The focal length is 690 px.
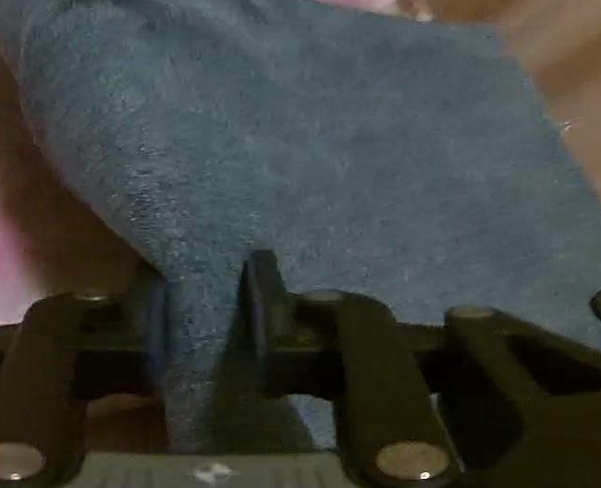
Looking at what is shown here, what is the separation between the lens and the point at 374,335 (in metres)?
0.100

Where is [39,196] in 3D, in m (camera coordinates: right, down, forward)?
(-0.080, -0.013, 0.202)

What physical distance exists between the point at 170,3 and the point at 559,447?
0.164 meters

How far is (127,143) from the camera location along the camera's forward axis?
0.495 feet

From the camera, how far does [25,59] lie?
163 mm

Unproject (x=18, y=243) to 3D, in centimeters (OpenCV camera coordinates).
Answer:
(-8.1, 0.2, 19.0)

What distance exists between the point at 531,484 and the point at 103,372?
6.2 cm

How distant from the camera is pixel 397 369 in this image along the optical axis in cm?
8.9

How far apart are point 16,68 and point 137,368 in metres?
0.105

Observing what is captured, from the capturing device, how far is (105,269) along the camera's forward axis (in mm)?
205

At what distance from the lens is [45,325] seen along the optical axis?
0.097 m

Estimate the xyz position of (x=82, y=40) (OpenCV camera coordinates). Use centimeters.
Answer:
(-5.4, -5.0, 16.1)

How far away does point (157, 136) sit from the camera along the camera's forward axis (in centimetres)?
15.5

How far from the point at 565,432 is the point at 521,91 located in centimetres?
33.7

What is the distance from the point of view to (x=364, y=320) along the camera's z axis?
10.5 cm

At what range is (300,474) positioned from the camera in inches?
2.66
